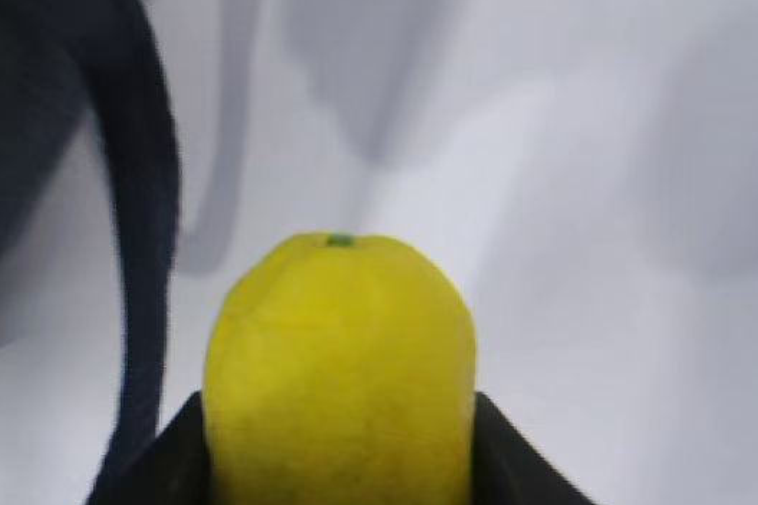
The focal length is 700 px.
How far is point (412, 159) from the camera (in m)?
0.22
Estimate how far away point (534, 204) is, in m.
0.21
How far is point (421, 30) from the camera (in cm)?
21.4
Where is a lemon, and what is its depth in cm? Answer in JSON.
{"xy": [336, 393], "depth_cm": 8.7}
